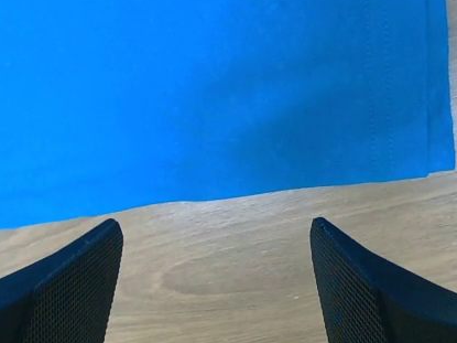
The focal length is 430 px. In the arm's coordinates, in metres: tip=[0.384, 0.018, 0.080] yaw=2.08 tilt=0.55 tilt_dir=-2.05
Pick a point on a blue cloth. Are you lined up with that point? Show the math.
Blue cloth: pixel (85, 59)
Where the gripper would land: (260, 160)
Gap right in the picture ≈ -0.088 m
Gap up in the picture ≈ 0.044 m
Picture right, in the arm's axes = (cos(yaw), sin(yaw)) = (cos(2.08), sin(2.08)) = (-0.487, 0.873)
Picture up, in the arm's axes = (-sin(yaw), cos(yaw)) = (-0.873, -0.487)
Move = gap right × picture right + gap up × picture up = -0.088 × (-0.487, 0.873) + 0.044 × (-0.873, -0.487) = (0.004, -0.098) m
Goal = tip + move = (0.384, 0.018) + (0.004, -0.098) = (0.388, -0.080) m
Length of the move = √(0.004² + (-0.098)²) = 0.098 m
Lined up (within 0.02 m)? 0.098 ≥ 0.02, so no
